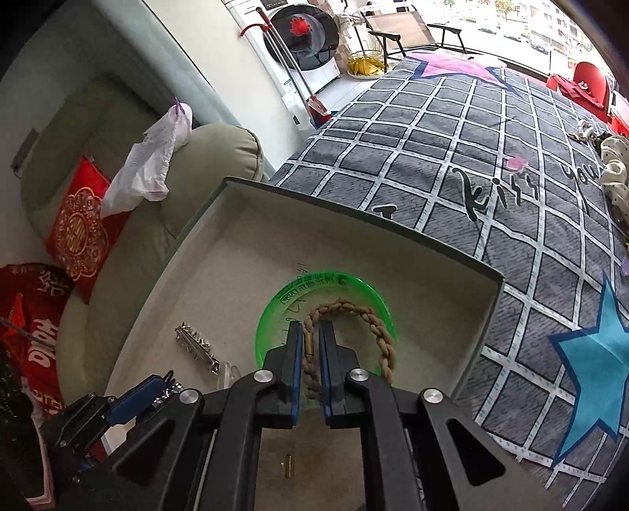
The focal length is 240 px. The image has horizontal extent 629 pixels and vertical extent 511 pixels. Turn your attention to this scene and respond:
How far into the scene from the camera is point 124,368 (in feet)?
0.544

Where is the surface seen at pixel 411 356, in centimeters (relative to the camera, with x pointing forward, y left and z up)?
(11.0, -5.3, -4.5)

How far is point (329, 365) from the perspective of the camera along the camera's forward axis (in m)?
0.082

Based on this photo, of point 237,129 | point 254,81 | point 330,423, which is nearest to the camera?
point 330,423

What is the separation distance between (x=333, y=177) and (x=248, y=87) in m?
0.887

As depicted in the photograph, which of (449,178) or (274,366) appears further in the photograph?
(449,178)

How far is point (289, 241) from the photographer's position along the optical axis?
0.545ft

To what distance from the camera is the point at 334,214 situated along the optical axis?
0.132 m

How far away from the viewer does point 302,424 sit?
0.114 meters

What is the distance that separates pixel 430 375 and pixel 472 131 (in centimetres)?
20.6

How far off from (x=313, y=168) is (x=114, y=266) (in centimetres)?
59.4

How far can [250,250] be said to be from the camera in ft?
0.587

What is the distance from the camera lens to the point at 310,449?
0.106 meters

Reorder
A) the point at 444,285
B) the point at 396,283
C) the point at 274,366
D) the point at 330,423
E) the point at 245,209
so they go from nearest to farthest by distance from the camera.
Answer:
the point at 330,423 → the point at 274,366 → the point at 444,285 → the point at 396,283 → the point at 245,209

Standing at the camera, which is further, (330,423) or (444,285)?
(444,285)

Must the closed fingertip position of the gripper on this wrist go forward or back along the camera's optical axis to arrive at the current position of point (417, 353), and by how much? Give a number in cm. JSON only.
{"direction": "back", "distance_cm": 2.0}

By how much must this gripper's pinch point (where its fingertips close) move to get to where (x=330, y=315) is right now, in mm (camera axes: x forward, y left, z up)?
(4, -11, 10)

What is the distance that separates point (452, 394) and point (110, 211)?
77.0 cm

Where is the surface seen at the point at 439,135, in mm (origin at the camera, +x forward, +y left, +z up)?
(166, -116, 117)

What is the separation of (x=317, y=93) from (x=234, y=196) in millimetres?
1650

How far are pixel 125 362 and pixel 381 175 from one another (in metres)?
0.276

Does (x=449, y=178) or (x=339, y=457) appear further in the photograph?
(x=449, y=178)

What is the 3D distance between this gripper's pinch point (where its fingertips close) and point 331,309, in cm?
1.9

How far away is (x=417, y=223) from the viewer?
0.142 meters

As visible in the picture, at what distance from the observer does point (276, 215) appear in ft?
0.561

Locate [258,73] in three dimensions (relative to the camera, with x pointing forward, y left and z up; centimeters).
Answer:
(74.1, 20.4, 80.6)

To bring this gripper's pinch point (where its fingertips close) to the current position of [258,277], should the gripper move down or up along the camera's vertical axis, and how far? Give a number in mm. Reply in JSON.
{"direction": "up", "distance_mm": 30}
